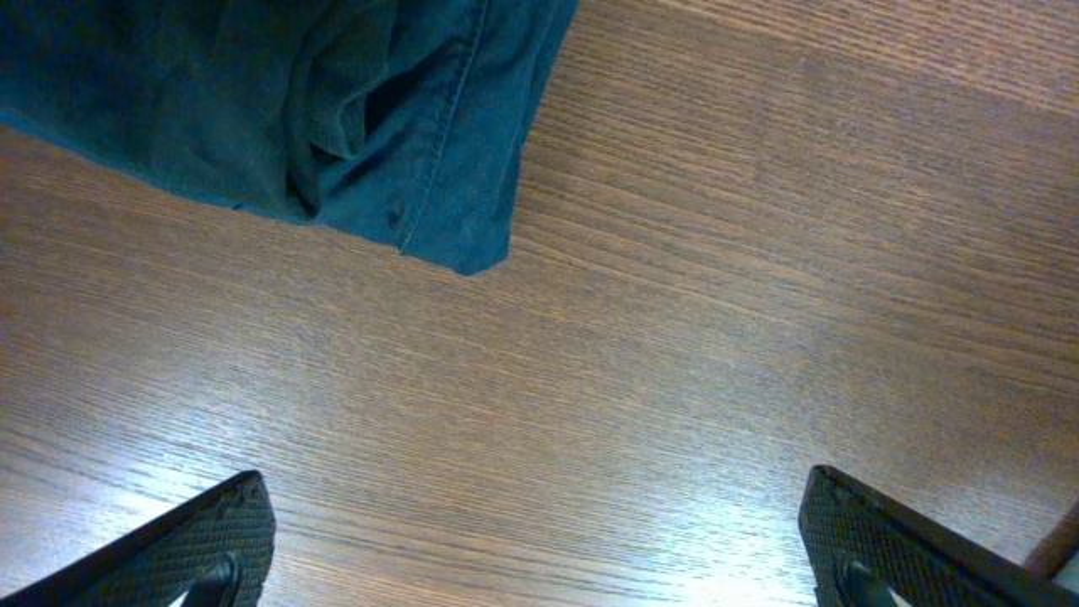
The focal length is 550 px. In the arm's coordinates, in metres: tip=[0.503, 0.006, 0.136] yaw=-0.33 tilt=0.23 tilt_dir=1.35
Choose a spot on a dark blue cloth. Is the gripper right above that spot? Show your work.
Dark blue cloth: at (334, 112)
Spot straight below the gripper: (548, 309)
Error right in the image ≈ -0.060 m
Error up in the image ≈ 0.071 m
Image right, in the arm's axes = (cos(yaw), sin(yaw)) = (cos(-0.33), sin(-0.33)) = (0.946, -0.324)
Image up, in the arm's axes = (-sin(yaw), cos(yaw)) = (0.324, 0.946)
Move = error right × image right + error up × image up = -0.060 × (0.946, -0.324) + 0.071 × (0.324, 0.946) = (-0.034, 0.087) m
New position = tip + move = (0.503, 0.006) + (-0.034, 0.087) = (0.469, 0.093) m
Distance to move = √((-0.034)² + 0.087²) = 0.093 m
Lined up (within 0.02 m)? 0.093 ≥ 0.02, so no
